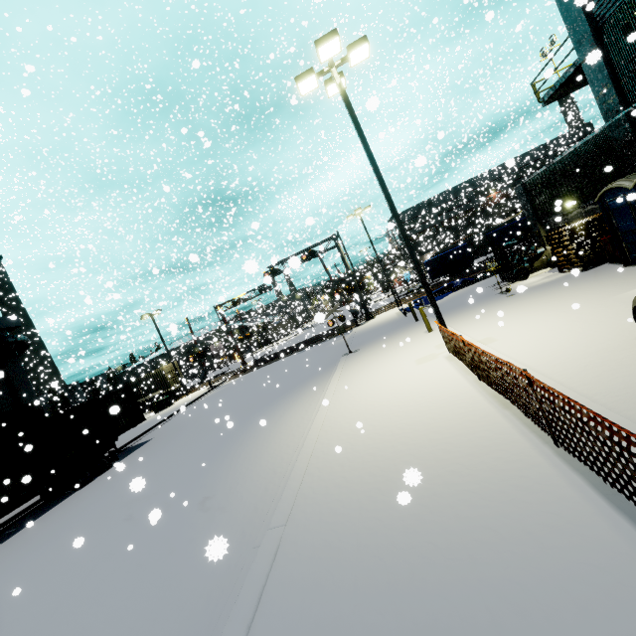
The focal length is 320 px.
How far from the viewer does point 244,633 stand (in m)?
3.45

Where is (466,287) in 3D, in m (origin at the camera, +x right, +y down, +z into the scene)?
(11.48, -2.34, 24.58)

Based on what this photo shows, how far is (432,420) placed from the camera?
6.29 metres

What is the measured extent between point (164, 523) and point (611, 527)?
8.46 m

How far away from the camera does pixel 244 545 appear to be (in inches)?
215

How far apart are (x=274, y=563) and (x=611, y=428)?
424cm

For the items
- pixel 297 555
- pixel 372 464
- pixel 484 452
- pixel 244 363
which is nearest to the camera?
pixel 297 555

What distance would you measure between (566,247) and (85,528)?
21.0 m

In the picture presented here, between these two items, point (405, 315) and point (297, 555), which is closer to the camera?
point (297, 555)

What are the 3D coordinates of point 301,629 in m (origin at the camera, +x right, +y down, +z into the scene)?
(-0.17, 3.18, 3.25)

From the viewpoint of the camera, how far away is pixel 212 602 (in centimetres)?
449

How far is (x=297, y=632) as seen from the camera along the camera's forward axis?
3.24 meters

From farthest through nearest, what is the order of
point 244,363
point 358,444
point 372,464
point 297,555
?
1. point 244,363
2. point 358,444
3. point 372,464
4. point 297,555

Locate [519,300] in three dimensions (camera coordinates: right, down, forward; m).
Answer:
(8.52, -0.74, 13.47)

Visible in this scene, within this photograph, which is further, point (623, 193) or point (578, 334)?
point (623, 193)

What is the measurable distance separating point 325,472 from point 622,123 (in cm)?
1566

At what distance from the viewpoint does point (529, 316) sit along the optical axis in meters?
10.7

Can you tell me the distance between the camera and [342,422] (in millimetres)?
8195

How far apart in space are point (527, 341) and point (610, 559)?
22.7ft

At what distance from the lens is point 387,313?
2952cm

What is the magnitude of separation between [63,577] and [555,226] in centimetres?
2482

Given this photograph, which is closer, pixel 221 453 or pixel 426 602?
pixel 426 602

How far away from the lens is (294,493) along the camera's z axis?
5805 mm
